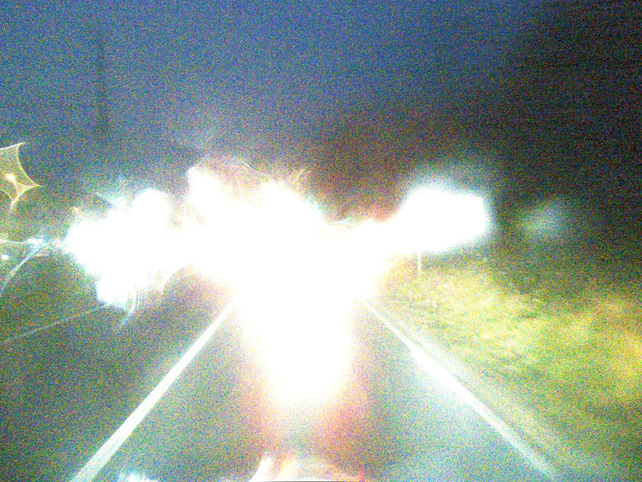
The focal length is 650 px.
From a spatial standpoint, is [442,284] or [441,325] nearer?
[441,325]

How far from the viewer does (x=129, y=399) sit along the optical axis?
20.5 feet

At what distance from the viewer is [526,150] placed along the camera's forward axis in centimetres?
1715

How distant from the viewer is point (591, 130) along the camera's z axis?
16206 mm

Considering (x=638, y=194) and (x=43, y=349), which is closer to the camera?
(x=43, y=349)

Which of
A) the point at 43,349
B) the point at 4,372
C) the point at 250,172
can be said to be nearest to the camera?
the point at 4,372

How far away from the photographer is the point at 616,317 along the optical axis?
7950 mm

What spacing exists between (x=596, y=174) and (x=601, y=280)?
17.9ft

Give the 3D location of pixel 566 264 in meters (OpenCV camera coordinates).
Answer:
(4.67, 0.42, 12.44)

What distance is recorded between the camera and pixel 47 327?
37.3 ft

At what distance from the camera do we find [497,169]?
17.4 meters

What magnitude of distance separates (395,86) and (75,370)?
12.0m

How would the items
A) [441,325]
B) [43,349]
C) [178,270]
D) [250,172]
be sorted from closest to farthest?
[43,349], [441,325], [250,172], [178,270]

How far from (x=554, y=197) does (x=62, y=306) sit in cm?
1240

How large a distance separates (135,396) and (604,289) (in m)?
6.86

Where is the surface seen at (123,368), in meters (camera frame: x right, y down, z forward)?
(-2.39, 1.46, 7.79)

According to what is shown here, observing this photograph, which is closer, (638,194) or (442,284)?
(638,194)

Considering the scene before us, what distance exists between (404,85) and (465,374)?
1118 cm

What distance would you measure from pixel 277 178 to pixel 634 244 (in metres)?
7.01

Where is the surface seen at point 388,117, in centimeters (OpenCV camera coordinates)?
(180, -315, 1743)

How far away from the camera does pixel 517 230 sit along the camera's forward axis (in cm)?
1734

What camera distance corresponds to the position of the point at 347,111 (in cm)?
1735

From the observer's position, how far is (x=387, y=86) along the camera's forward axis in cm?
1724
